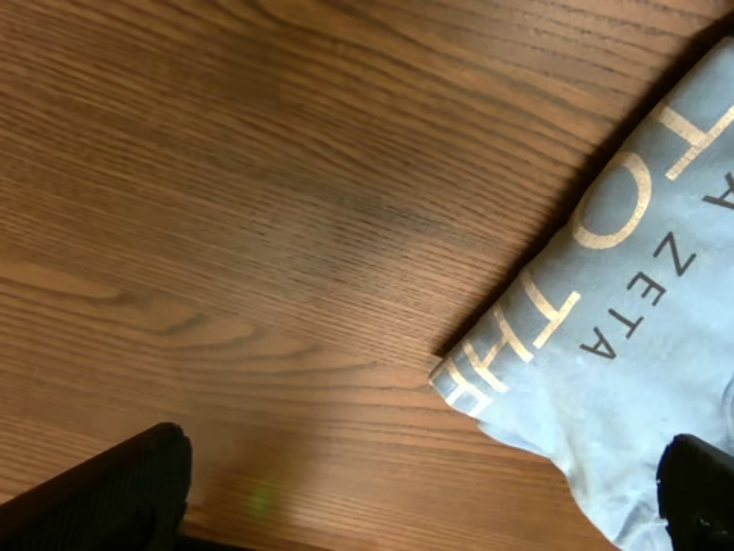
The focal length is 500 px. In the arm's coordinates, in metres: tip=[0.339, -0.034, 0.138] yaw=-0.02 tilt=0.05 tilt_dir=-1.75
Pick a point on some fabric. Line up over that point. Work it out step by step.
Fabric: at (727, 262)
Spot straight below the gripper: (430, 192)
Error right in the image ≈ 0.113 m
Error up in the image ≈ -0.009 m
Image right, in the arm's axes = (cos(yaw), sin(yaw)) = (cos(-0.02), sin(-0.02)) = (1.000, -0.020)
Image up, in the arm's axes = (-sin(yaw), cos(yaw)) = (0.020, 1.000)
Move = error right × image right + error up × image up = 0.113 × (1.000, -0.020) + (-0.009) × (0.020, 1.000) = (0.113, -0.011) m
New position = tip + move = (0.339, -0.034) + (0.113, -0.011) = (0.452, -0.045) m
Length of the move = √(0.113² + (-0.011)²) = 0.114 m
Lined up to begin with (within 0.02 m)? 0.114 ≥ 0.02, so no
